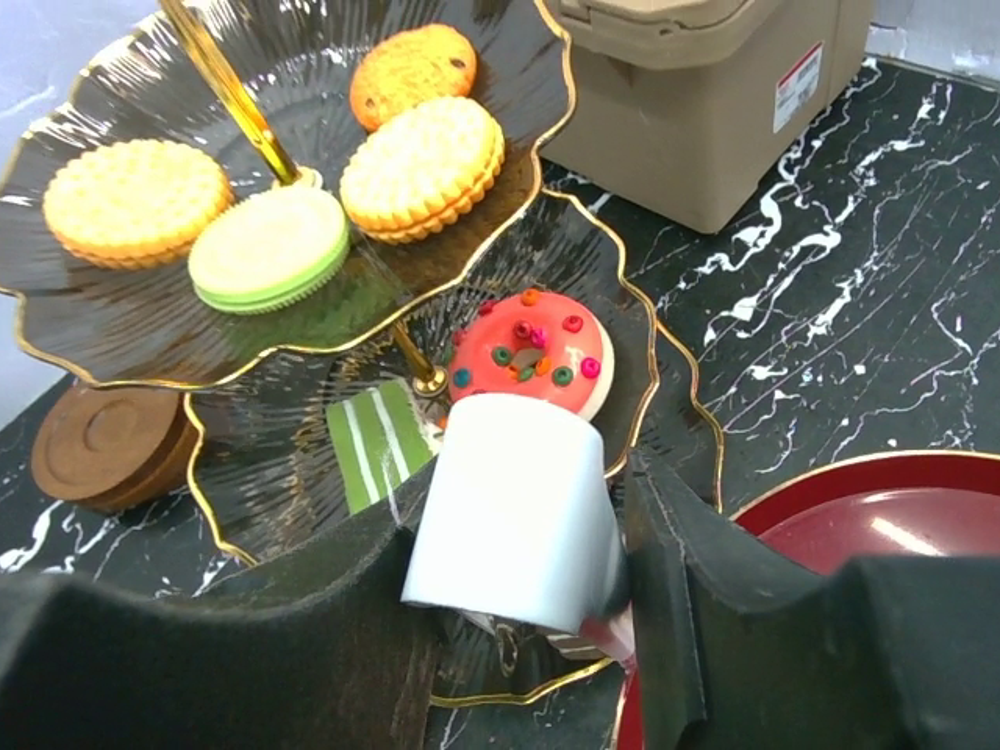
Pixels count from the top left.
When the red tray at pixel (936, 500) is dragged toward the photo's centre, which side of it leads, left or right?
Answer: Left.
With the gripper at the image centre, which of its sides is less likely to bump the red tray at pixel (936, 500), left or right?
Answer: Left.
